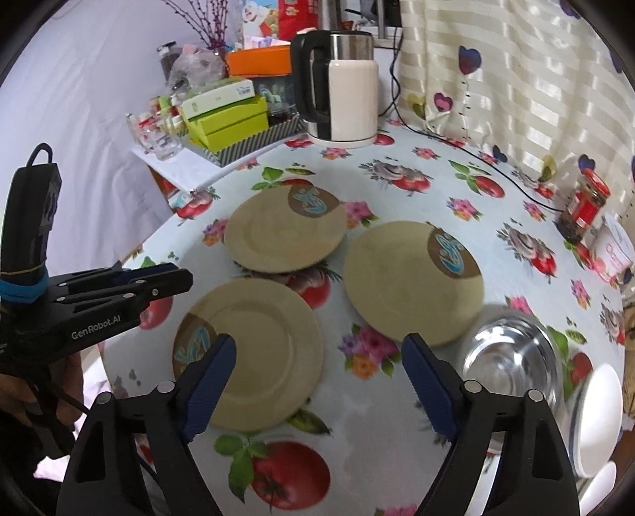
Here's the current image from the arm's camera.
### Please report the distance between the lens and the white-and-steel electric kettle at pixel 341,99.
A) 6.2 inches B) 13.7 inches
B

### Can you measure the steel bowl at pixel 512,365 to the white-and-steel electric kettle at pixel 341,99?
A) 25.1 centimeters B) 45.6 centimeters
B

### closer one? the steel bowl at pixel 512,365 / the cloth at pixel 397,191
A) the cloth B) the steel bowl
B

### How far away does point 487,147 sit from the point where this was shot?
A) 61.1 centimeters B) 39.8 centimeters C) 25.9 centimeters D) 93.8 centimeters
B

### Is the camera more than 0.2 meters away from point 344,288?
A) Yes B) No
A

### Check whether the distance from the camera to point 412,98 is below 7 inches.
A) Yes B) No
B

